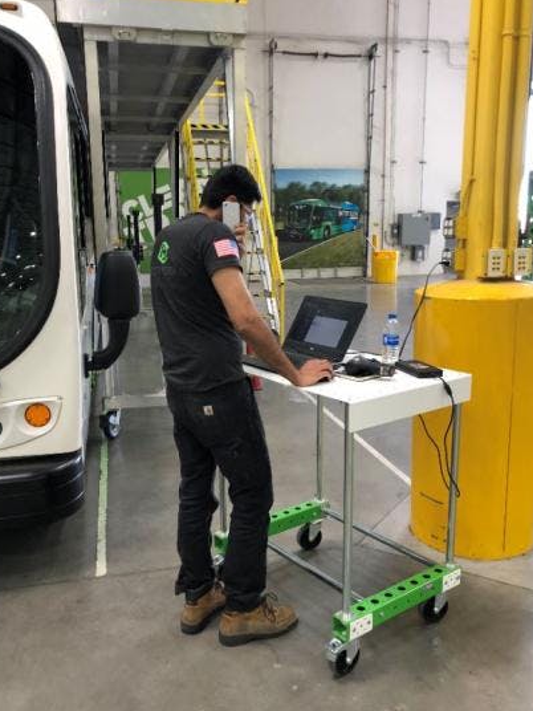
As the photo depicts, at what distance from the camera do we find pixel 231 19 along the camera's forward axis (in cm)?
401

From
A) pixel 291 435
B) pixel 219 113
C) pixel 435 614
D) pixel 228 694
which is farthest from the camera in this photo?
pixel 219 113

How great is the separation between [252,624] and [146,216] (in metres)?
13.5

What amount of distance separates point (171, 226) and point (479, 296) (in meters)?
1.51

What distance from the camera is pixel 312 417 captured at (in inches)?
237

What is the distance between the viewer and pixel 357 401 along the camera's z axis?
7.75 feet

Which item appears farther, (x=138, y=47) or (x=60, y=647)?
(x=138, y=47)

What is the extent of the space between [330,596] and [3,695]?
1.46 metres

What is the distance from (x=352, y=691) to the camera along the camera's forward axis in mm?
2416

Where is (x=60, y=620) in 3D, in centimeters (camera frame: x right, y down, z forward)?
(-92, 118, 288)

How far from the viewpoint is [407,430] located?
5.58 meters

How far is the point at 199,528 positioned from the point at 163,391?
4.14 meters

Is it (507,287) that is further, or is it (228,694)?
(507,287)

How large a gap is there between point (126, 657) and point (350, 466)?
3.97 feet

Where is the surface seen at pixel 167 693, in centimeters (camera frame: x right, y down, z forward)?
(-37, 126, 241)

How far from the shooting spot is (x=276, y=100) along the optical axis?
16.7 m

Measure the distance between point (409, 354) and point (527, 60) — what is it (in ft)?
17.1

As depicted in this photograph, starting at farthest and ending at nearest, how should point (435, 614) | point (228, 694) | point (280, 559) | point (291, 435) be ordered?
point (291, 435) → point (280, 559) → point (435, 614) → point (228, 694)

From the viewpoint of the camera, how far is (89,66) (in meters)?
3.97

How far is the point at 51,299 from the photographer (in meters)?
2.79

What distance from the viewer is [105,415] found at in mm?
5331

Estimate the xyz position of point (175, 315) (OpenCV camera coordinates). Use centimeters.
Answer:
(-35, -16, 253)

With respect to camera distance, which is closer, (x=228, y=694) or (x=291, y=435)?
(x=228, y=694)
